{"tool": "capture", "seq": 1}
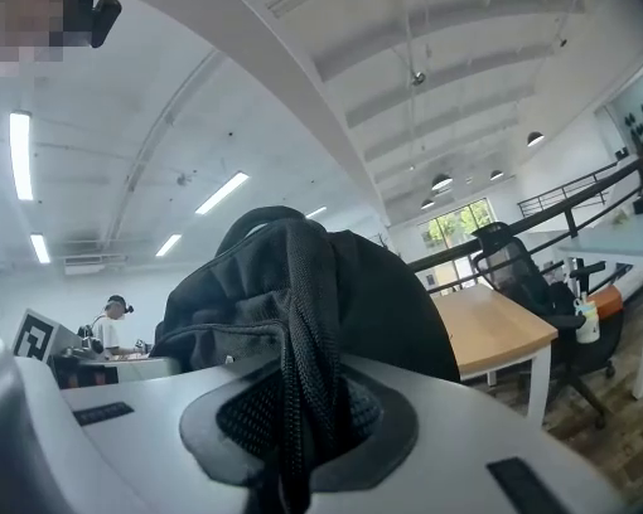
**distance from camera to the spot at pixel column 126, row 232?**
3.40 metres

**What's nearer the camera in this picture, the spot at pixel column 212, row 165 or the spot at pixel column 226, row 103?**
The spot at pixel column 226, row 103

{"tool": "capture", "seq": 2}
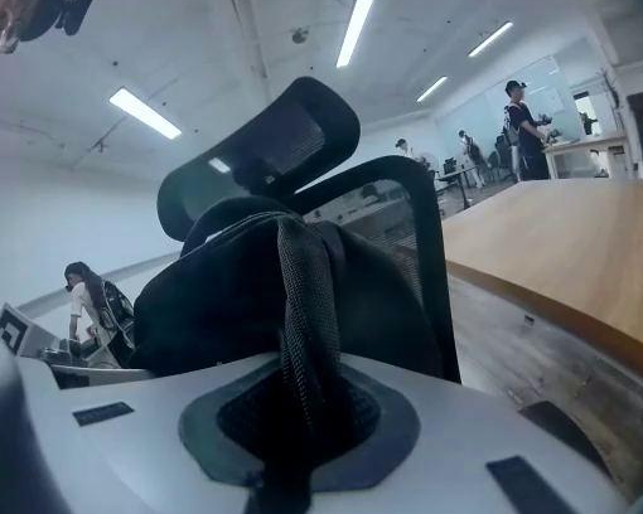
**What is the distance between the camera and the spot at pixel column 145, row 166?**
2.79 metres

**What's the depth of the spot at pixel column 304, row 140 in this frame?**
0.26 metres

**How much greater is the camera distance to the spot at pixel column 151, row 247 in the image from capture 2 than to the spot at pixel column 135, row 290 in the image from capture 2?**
0.67 metres

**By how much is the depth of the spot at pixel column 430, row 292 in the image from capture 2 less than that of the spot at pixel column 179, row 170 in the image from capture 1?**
2.44 metres

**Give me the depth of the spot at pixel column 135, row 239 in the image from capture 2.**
2.50 metres

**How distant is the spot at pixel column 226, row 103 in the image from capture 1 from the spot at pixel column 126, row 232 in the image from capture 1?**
4.15 metres

